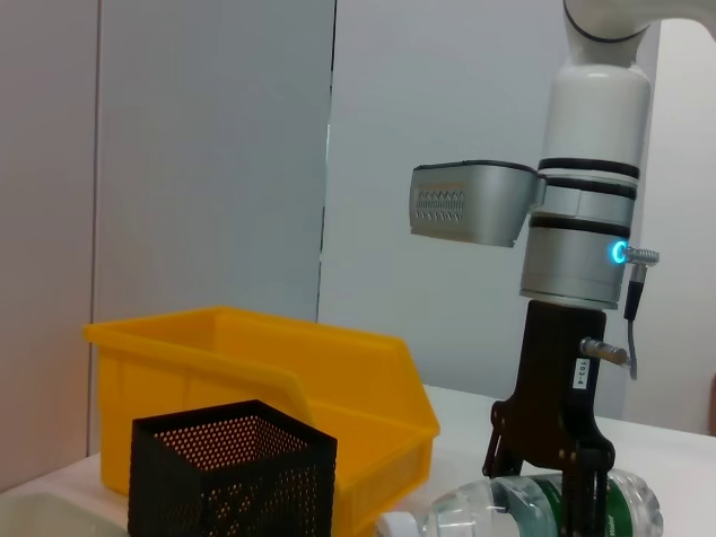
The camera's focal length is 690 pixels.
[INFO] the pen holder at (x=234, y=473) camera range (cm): 28.2
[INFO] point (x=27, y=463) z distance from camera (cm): 50.3
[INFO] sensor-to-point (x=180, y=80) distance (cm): 61.7
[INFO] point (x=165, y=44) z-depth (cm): 59.5
